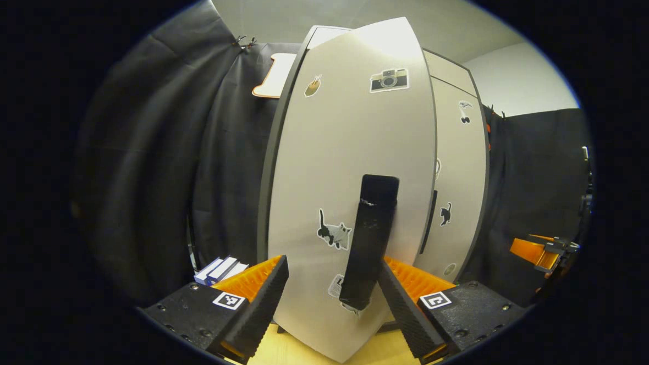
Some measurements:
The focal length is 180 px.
depth of point <457, 73>	30.8 centimetres
closer one (point <251, 111>, point <453, 150>)	Point <453, 150>
point <462, 141> distance from viewpoint	30.2 centimetres
closest between point <438, 212> and point <414, 301>	Point <414, 301>
point <444, 183> distance from viewpoint	30.2 centimetres
